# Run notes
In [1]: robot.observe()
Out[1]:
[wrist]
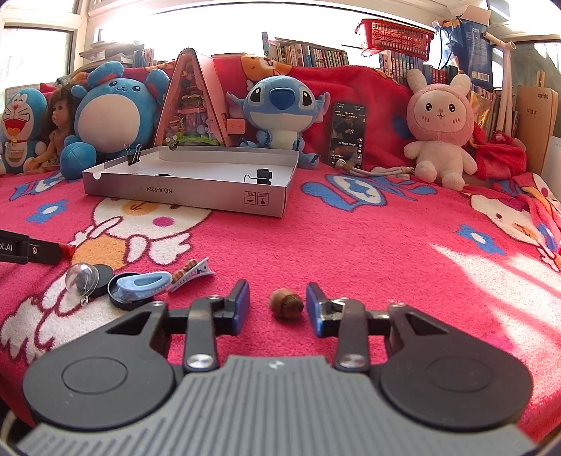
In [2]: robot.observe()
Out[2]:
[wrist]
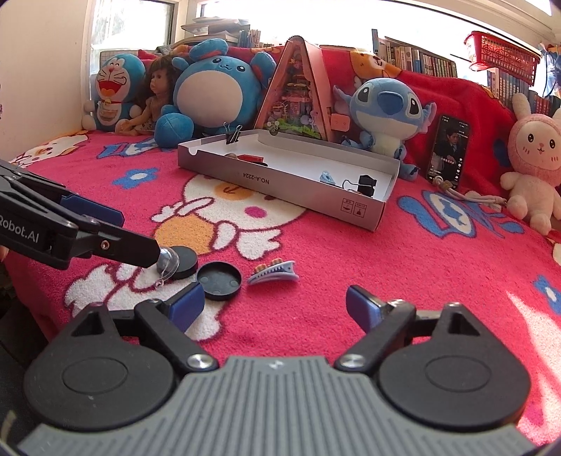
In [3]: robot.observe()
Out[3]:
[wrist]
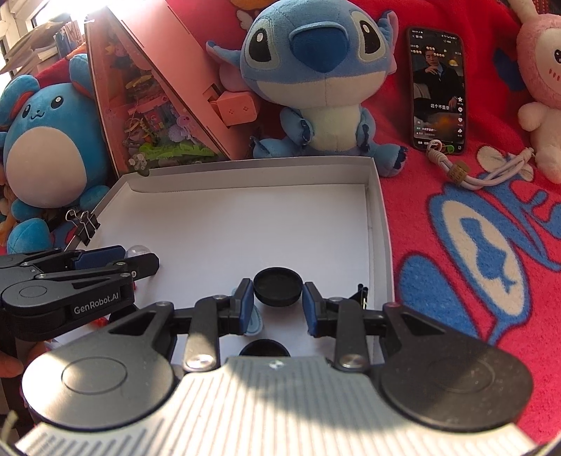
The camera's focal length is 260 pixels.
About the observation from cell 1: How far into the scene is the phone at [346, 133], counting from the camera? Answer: 21.2 in.
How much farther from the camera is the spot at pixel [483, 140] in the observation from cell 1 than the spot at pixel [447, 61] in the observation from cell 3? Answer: 9.5 in.
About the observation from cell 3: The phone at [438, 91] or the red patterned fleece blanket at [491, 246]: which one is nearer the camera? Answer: The red patterned fleece blanket.
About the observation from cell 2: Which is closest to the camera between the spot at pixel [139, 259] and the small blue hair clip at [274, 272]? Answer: The spot at pixel [139, 259].
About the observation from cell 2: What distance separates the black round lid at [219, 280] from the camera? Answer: 6.9 in.
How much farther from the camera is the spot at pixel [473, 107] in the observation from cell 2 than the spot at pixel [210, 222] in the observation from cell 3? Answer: 6.3 in.
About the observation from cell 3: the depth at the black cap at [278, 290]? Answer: 6.3 in.
